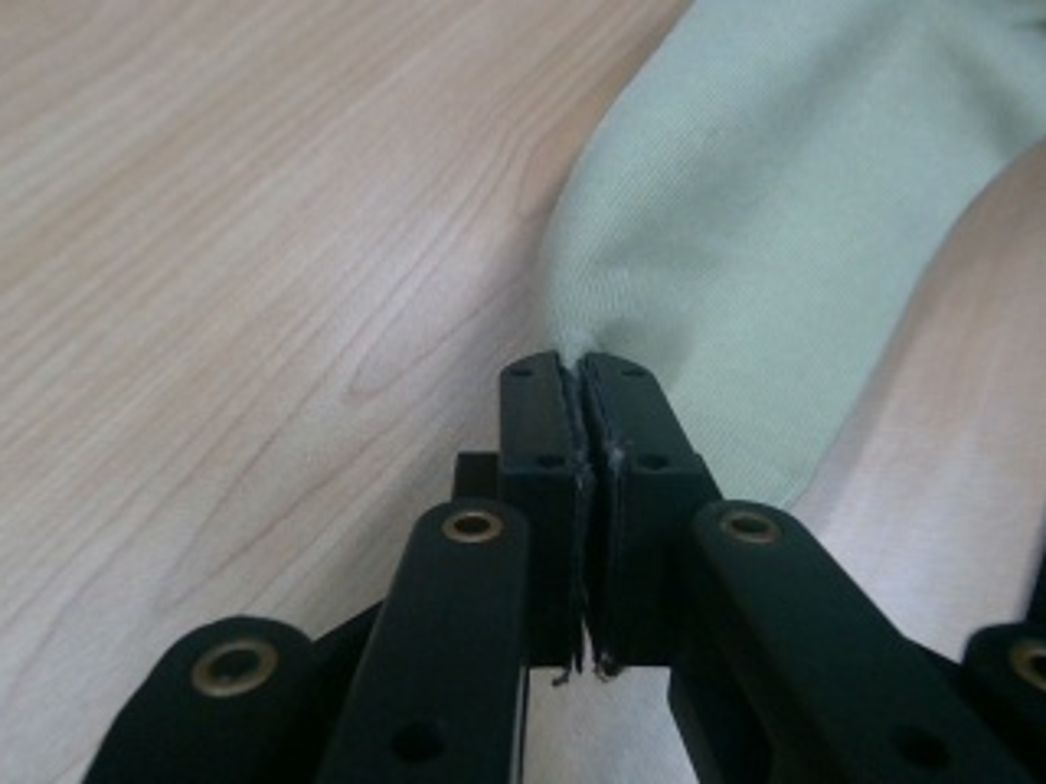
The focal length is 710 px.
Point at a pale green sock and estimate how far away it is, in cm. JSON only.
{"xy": [812, 125], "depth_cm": 15.9}
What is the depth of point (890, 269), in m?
0.158
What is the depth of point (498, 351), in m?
0.148
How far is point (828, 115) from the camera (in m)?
0.161
